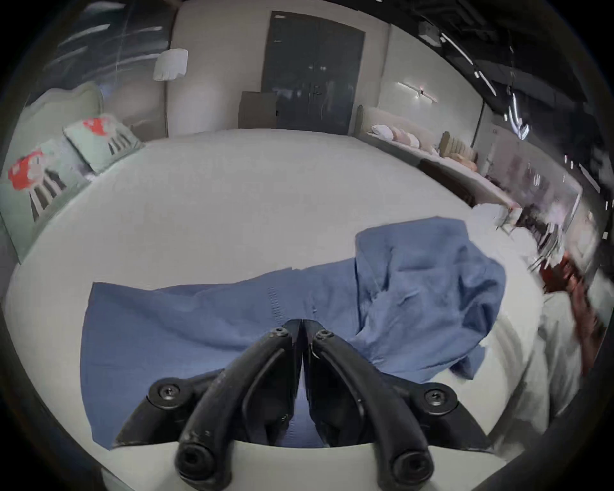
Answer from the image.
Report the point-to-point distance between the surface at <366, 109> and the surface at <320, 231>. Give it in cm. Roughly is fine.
approximately 304 cm
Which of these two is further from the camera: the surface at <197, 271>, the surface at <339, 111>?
the surface at <339, 111>
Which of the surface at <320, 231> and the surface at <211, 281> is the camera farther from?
the surface at <320, 231>
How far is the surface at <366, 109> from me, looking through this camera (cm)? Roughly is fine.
approximately 224 cm
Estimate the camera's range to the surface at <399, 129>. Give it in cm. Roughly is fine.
approximately 239 cm
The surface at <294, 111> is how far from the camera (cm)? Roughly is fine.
approximately 221 cm
